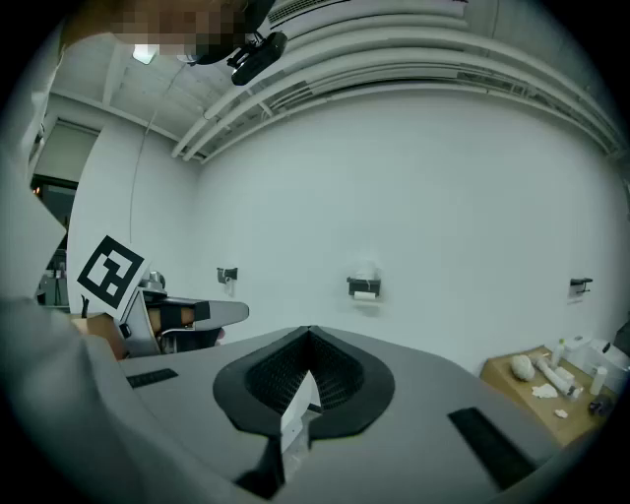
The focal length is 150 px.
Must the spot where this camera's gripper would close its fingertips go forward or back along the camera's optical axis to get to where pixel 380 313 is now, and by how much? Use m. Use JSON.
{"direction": "forward", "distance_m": 0.628}

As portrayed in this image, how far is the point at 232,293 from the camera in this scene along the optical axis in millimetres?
1200

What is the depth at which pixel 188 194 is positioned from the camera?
1.624 m

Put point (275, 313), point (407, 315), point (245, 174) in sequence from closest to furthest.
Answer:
point (407, 315) < point (275, 313) < point (245, 174)

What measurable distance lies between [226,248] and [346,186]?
45.51 inches

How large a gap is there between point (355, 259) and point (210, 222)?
1569mm

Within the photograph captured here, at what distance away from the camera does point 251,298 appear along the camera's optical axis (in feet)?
3.620

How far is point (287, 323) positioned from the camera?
953mm

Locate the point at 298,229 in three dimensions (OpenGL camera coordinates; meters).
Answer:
(-0.101, 0.143, -0.978)

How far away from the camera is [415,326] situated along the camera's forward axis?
2.135ft

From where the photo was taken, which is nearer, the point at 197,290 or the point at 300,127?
the point at 300,127

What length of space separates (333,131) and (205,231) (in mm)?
1643

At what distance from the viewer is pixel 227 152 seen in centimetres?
149.1

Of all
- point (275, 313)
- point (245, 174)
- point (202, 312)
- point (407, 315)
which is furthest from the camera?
point (245, 174)

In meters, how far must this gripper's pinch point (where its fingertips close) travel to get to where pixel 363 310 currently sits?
0.775

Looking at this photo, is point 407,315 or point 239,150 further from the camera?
point 239,150

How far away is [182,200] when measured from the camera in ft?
5.097

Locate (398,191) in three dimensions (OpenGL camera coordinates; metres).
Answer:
(0.479, 0.341, -0.744)

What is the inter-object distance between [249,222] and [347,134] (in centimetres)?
102.9

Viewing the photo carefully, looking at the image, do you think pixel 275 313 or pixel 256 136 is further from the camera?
pixel 256 136

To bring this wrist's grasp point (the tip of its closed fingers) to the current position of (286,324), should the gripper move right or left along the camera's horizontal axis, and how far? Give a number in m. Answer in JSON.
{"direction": "left", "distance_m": 0.179}

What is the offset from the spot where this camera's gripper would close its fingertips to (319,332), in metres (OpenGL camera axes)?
(0.011, -0.002, 0.012)

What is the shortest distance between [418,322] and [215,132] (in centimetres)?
239.8

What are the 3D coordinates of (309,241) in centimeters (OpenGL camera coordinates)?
(-2.8, 6.1, -93.8)

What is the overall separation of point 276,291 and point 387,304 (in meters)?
0.722

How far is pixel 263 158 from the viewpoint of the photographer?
1197 mm

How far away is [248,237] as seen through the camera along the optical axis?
1.164 metres
